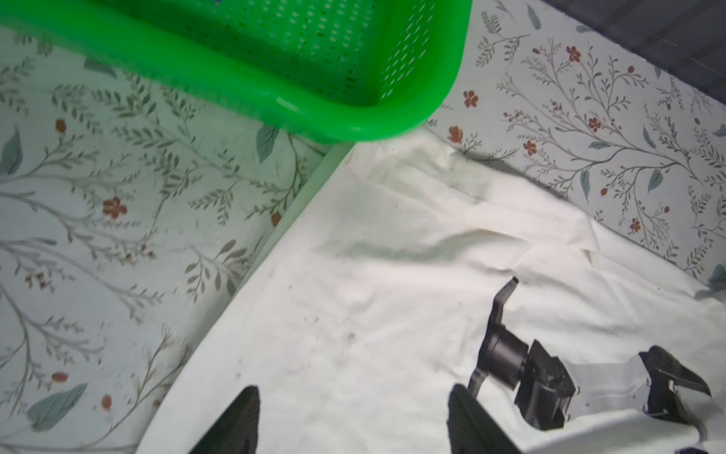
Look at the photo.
Question: Find the difference in distance from the camera, pixel (603, 46) versus the basket at (341, 123). Measure in inches. Roughly is fine. Answer in a sentence.
Answer: My estimate is 8 in.

Question: Find the difference in distance from the camera, pixel (647, 305) versus pixel (310, 433). Measure in inches. Roughly is fine. Answer in a sentence.
Answer: My estimate is 4 in.

Question: What is the direct line distance between pixel (18, 277) and the basket at (341, 123) in inches? Roughly is fine. Answer in a sentence.
Answer: The distance is about 9 in.

Question: what is distance of pixel (422, 333) to the camera
Measure in inches. Roughly is fine. Tell me briefly.
Answer: 9 in, roughly.

Question: Find the depth of pixel (18, 277). Measure in inches. Roughly is fine. Tell me briefly.
Answer: Looks like 7 in.

Question: How much distance lies between pixel (267, 320) and pixel (603, 46), point to point in inches? Roughly is fine. Answer in a sentence.
Answer: That's roughly 17 in.

